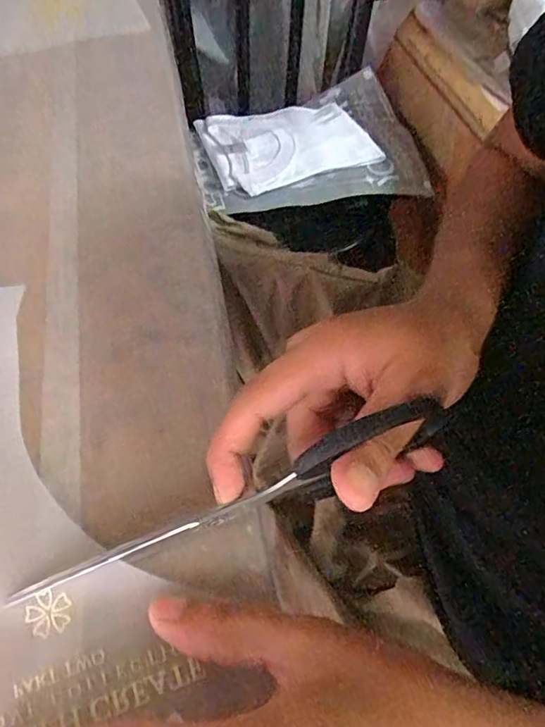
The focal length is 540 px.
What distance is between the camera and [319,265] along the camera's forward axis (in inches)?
17.60

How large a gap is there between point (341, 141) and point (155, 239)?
2.141 ft

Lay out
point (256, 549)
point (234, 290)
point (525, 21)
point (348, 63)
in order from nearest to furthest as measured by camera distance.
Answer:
point (256, 549), point (234, 290), point (525, 21), point (348, 63)

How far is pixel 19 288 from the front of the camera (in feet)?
0.978

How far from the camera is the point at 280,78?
1007 millimetres

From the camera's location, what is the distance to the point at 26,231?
32.6cm

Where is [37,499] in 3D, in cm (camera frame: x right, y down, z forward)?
(-10.1, 5.9, 23.3)

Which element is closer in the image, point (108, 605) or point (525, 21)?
point (108, 605)

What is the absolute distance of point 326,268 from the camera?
1.456 feet

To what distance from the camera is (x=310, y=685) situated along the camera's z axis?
0.169m

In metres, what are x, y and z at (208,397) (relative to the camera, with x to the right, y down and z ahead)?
(-0.032, 0.017, 0.268)

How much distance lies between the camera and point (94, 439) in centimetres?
25.0

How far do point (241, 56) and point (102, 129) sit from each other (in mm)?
701

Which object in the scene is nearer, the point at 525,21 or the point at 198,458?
the point at 198,458

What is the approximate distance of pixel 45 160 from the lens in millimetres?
359

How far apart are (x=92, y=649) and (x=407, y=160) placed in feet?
2.806

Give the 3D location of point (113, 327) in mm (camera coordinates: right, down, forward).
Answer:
(-84, -19, 286)

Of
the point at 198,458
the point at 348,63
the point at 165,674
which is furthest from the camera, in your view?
the point at 348,63

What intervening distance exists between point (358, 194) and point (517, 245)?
0.471 meters

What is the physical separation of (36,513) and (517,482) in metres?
0.331

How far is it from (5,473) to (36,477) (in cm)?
1.4

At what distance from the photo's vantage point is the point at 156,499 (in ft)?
0.778

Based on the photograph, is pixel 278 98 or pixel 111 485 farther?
pixel 278 98
